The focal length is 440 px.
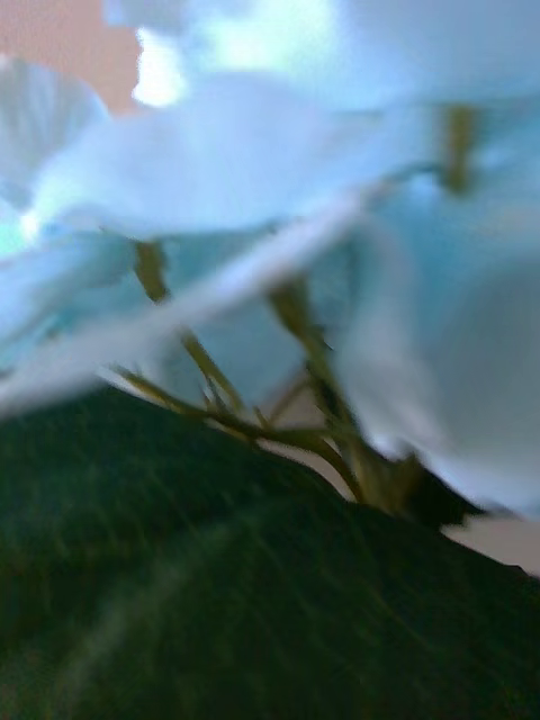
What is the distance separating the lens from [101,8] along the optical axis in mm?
131

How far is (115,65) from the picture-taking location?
0.13 m

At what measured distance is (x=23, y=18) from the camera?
0.434 feet

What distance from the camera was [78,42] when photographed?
131mm

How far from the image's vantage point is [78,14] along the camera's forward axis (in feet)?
0.43

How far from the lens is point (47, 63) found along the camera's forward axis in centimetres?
13.2

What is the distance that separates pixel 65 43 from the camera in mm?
131

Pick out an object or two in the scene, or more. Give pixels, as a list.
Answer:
- large dark leaf (225, 586)
